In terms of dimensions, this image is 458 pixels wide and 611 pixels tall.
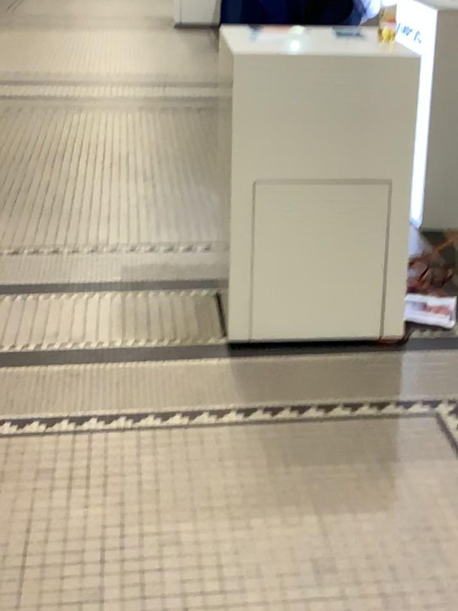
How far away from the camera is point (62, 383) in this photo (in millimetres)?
3212

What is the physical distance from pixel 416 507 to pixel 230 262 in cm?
106

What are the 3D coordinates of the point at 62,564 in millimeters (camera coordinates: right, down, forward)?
(-367, 570, 2396)

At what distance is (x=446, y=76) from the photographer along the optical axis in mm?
4392

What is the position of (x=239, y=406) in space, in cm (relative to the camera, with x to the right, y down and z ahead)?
(3, 30, 309)

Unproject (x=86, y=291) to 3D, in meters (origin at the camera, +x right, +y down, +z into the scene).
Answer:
(-0.53, -0.05, 3.87)

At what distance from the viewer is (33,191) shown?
499cm

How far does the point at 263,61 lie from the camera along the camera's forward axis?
310 centimetres

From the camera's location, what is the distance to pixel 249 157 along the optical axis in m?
3.17

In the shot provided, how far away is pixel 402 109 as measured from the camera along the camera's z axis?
3160mm

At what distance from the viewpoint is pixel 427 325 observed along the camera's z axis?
3800mm

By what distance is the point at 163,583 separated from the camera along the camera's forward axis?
2338mm

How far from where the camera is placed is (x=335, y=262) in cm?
337

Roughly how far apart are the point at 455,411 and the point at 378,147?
2.77 feet
